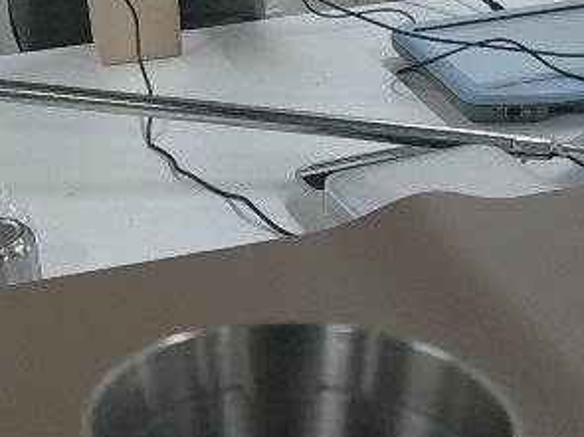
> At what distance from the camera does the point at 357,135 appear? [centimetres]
73.9 cm
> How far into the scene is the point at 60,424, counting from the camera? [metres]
0.347 m
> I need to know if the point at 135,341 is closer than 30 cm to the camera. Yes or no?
No
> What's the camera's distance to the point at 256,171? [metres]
0.773 m
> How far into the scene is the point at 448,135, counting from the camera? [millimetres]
731 mm
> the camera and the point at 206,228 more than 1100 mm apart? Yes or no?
No
